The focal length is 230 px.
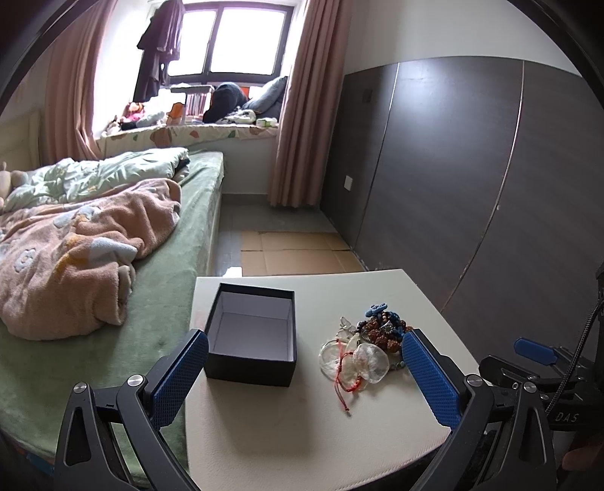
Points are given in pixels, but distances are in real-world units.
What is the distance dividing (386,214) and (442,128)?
1.725 feet

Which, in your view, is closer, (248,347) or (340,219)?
(248,347)

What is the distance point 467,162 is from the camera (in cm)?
61.3

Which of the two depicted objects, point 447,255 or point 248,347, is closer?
point 248,347

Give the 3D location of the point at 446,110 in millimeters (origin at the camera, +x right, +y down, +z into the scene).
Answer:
(564, -602, 640)

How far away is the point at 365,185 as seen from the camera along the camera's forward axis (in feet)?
4.182

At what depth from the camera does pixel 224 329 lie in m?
0.307

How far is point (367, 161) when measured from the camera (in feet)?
4.058

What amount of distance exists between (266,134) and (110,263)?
5.210ft

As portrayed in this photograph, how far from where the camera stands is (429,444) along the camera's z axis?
0.615ft

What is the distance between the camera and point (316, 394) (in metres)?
0.250

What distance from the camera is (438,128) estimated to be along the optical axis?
2.322 ft

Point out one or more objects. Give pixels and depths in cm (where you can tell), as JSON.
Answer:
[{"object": "bed", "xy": [161, 287], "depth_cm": 34.8}, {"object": "dark panelled wall", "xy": [491, 188], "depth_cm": 53.4}, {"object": "red cord", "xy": [345, 381]}, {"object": "cream table", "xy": [302, 434], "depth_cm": 20.3}]

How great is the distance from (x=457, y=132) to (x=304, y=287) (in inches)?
31.68

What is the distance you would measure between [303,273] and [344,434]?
1.000m

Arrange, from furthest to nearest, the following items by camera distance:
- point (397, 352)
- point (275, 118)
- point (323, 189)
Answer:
point (323, 189), point (275, 118), point (397, 352)

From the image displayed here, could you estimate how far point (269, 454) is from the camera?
0.178 meters

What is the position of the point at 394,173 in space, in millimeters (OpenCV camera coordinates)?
(443, -436, 1022)
